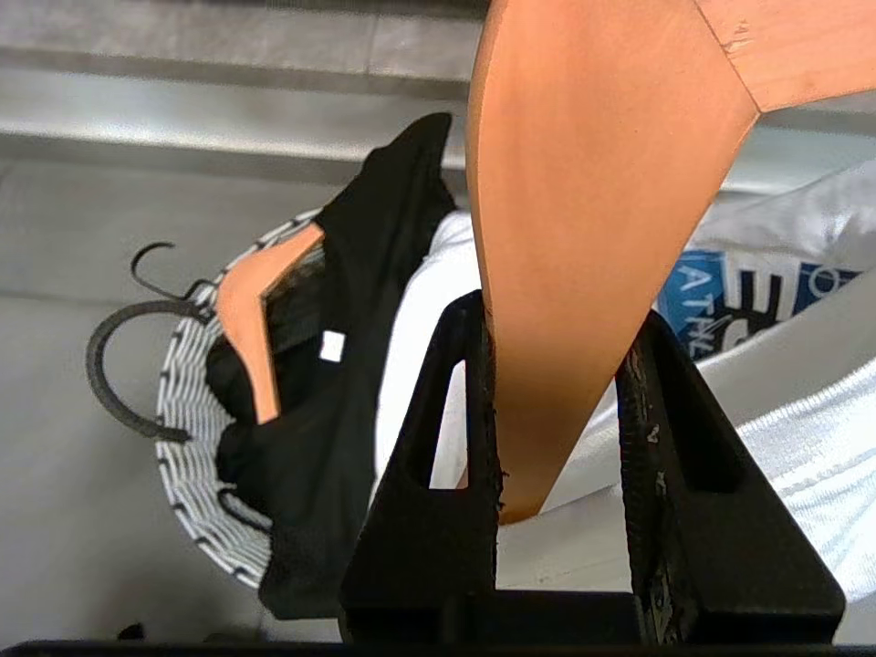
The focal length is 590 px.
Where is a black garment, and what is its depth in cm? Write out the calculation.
Location: (295, 462)
Edges: (259, 594), (389, 145)
Size in pixels = √((389 − 259)² + (594 − 145)²) = 467 px
Actual size ≈ 40.6 cm
Distance from the camera = focal length × actual size ÷ size in pixels = 590 × 40.6 ÷ 467 = 51.3 cm
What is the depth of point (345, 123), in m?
0.836
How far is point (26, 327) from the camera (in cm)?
89.2
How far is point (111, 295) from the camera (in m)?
0.906
